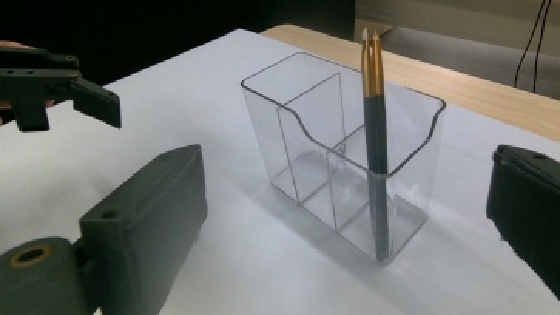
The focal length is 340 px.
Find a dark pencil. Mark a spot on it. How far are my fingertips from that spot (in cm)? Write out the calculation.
Where the fingertips would meet: pixel (343, 157), depth ≈ 11.2 cm
Dark pencil: pixel (371, 53), depth ≈ 20.6 cm
Ahead = object depth - fingertip depth = 20.6 - 11.2 = 9.4 cm
Right of the fingertips ≈ 2.4 cm
Down from the fingertips ≈ -5.9 cm
Total distance = sqrt(ahead^2 + right^2 + down^2) = sqrt(9.4^2 + 2.4^2 + (-5.9)^2) = 11.4 cm
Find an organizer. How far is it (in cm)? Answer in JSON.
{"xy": [337, 179], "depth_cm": 20.3}
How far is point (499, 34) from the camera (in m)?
1.318
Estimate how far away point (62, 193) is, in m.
0.319
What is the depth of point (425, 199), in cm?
22.4
